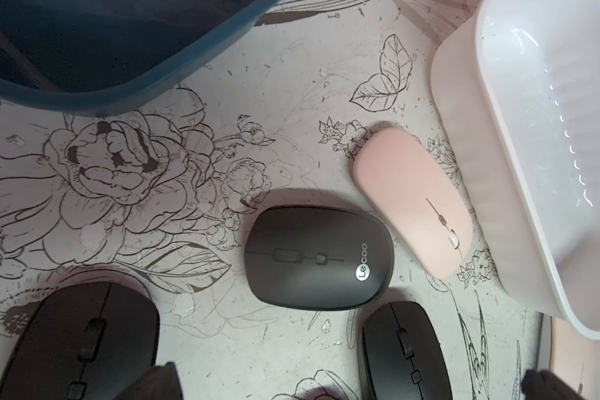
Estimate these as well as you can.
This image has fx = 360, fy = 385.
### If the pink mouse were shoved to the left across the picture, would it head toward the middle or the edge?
the middle

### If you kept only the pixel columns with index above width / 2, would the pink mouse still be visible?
yes

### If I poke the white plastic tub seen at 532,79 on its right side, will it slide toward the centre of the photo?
yes

